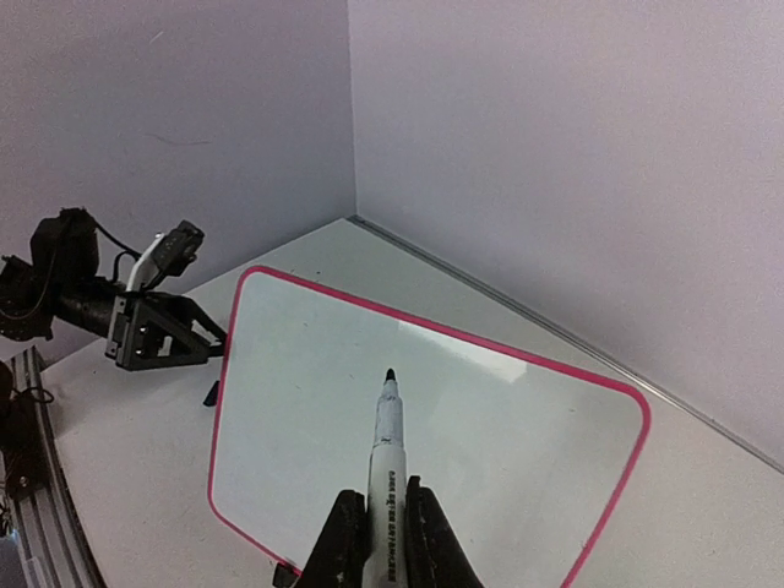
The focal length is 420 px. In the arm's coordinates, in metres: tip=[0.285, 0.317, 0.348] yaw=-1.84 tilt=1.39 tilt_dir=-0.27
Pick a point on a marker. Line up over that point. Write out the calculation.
Marker: pixel (388, 453)
Where the gripper would land: (392, 505)
Offset right in the image ≈ -0.001 m
Offset up in the image ≈ 0.013 m
Image right, in the arm's axes = (cos(yaw), sin(yaw)) = (cos(-1.84), sin(-1.84)) = (-0.266, -0.964)
Image up, in the arm's axes = (-sin(yaw), cos(yaw)) = (0.964, -0.266)
Move = offset right × image right + offset up × image up = -0.001 × (-0.266, -0.964) + 0.013 × (0.964, -0.266) = (0.013, -0.002) m
New position = tip + move = (0.285, 0.317) + (0.013, -0.002) = (0.298, 0.315) m
Distance to move = √(0.013² + (-0.002)²) = 0.013 m
Lined up to begin with (within 0.02 m)? 0.013 < 0.02, so yes
